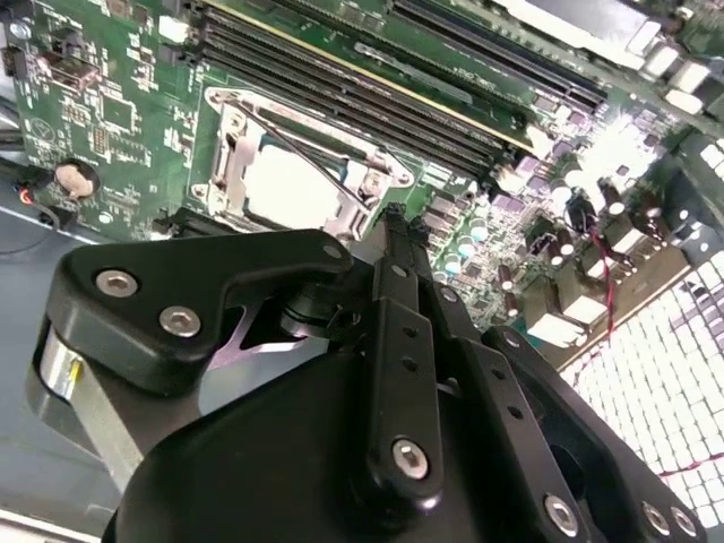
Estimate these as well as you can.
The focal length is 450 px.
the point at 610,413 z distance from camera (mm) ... 190
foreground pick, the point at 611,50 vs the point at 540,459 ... point at 540,459
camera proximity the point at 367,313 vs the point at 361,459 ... point at 361,459
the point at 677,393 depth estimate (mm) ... 164
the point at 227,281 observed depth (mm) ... 85
